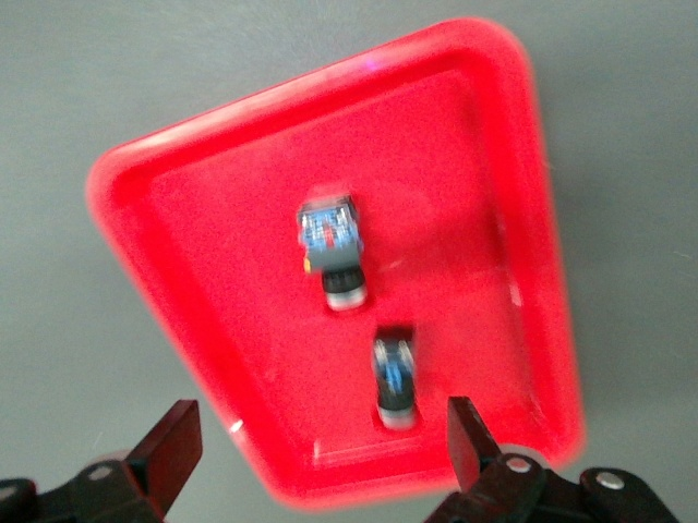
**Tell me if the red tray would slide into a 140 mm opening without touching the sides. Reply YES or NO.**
NO

